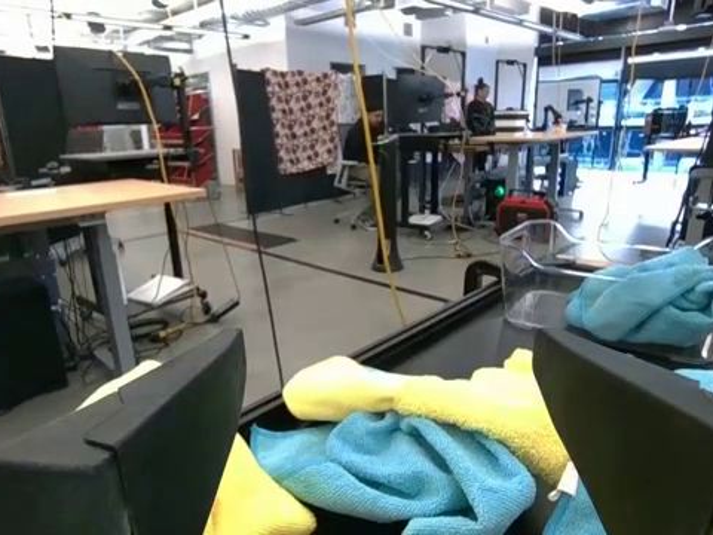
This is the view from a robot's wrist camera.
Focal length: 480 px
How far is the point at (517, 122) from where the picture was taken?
About 4325 millimetres from the camera.
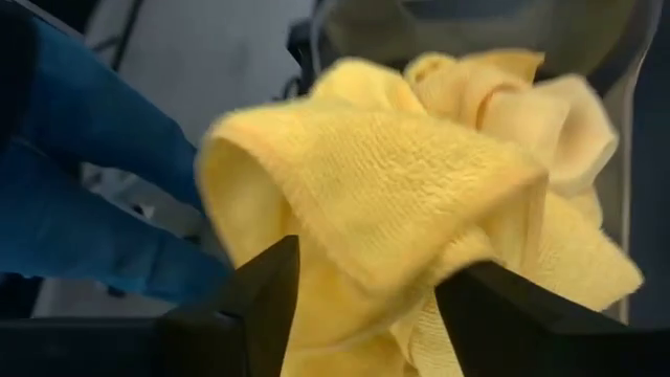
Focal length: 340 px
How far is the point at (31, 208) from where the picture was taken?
About 568 millimetres from the camera.
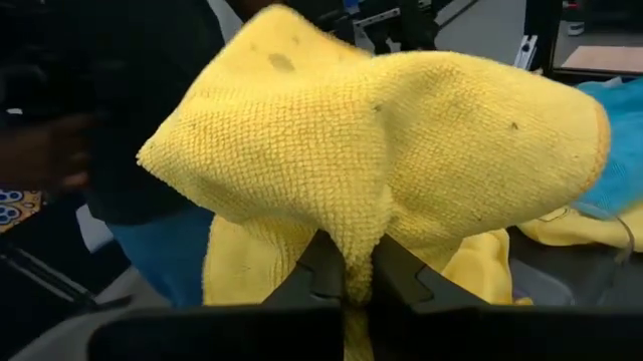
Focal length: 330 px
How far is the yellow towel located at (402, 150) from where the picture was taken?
About 105 millimetres from the camera.
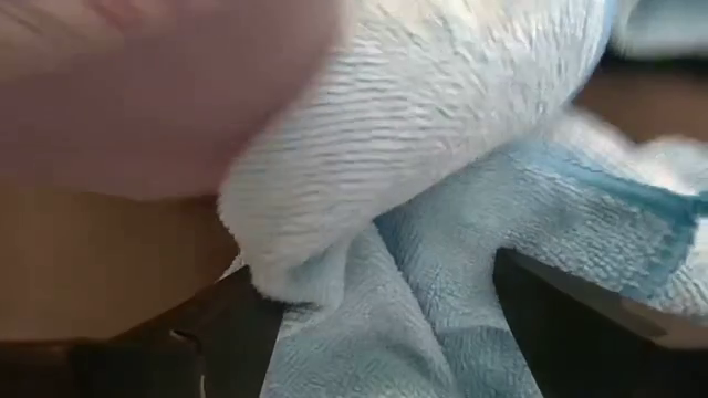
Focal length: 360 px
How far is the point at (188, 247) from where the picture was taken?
About 132 millimetres from the camera.
